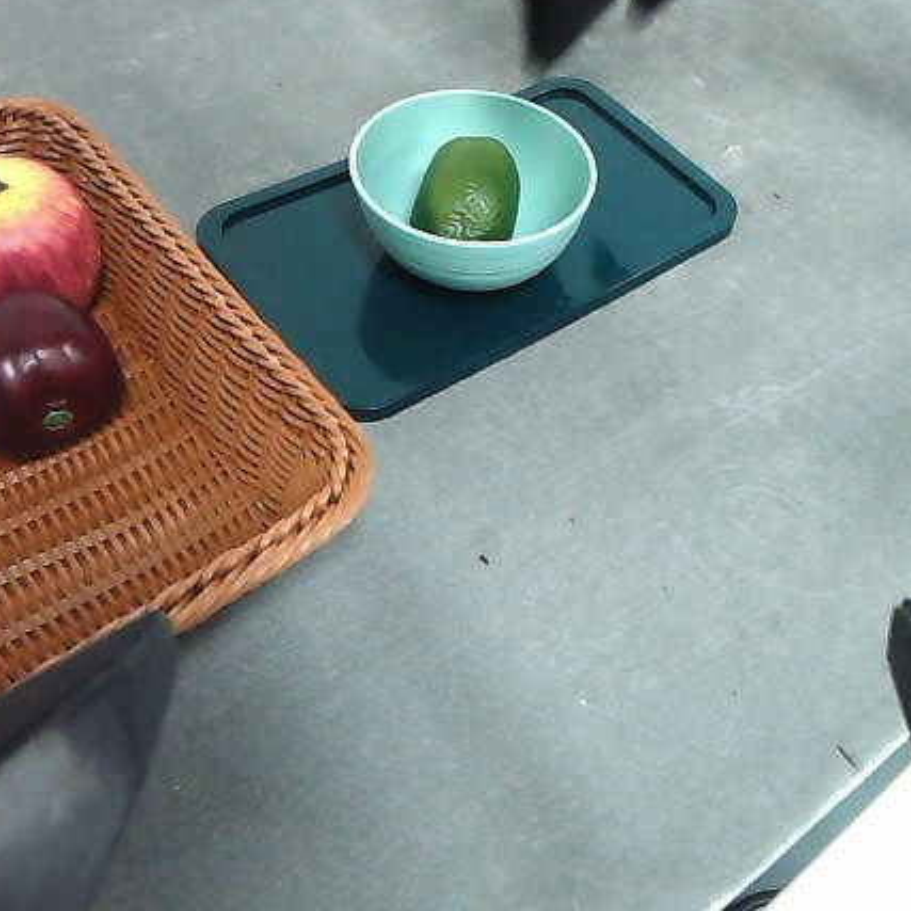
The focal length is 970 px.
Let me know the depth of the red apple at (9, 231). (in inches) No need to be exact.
15 in
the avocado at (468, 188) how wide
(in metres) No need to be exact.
0.05 m
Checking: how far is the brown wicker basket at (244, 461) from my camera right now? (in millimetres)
403 mm
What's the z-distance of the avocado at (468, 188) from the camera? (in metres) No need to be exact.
0.47 m
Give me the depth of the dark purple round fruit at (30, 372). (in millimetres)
367 mm
